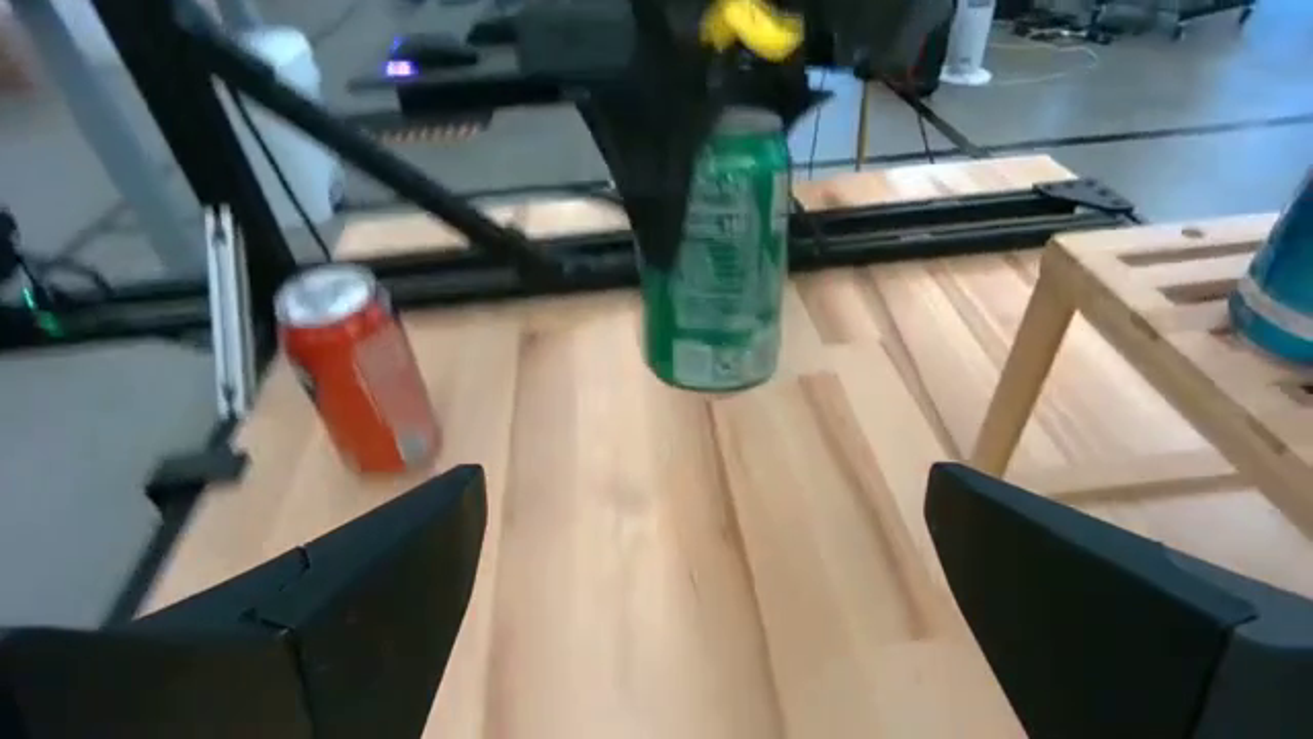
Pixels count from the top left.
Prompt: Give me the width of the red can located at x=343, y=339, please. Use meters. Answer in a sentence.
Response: The span of the red can located at x=343, y=339 from edge to edge is 0.061 m.

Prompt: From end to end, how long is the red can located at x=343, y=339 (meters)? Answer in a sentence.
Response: The span of the red can located at x=343, y=339 along its longest direction is 0.135 m.

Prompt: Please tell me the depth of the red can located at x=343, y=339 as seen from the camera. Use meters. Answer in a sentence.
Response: The estimated depth of the red can located at x=343, y=339 from the camera is 0.359 m.

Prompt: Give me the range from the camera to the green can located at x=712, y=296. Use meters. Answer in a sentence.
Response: The green can located at x=712, y=296 sits 0.290 m from the camera.

